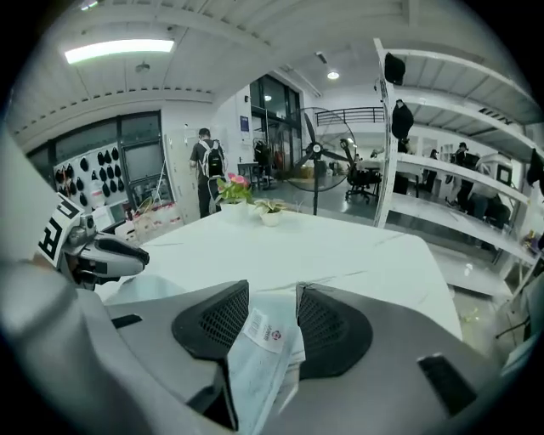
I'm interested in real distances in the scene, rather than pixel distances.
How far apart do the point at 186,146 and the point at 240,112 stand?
1.93 meters

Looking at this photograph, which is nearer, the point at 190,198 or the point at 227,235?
the point at 227,235

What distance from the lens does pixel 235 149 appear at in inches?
118.43

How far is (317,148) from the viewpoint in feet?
3.21

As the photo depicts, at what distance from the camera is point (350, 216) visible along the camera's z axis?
1.52m

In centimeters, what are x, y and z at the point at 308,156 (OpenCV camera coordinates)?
(32.1, -57.0, 106.1)

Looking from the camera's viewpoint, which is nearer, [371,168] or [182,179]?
[371,168]

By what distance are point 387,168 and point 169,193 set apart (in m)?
3.71

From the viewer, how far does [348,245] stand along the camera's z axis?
258 millimetres

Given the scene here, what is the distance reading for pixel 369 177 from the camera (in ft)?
5.94

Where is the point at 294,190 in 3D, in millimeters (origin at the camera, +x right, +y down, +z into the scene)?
(522, -720, 3060)

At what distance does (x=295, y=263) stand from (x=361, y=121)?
7215 mm

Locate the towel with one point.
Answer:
[264, 340]

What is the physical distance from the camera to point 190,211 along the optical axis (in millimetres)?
2287

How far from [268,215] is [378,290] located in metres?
0.28

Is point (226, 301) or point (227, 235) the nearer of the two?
point (226, 301)

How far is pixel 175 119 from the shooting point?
1.85 m

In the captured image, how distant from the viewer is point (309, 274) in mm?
198
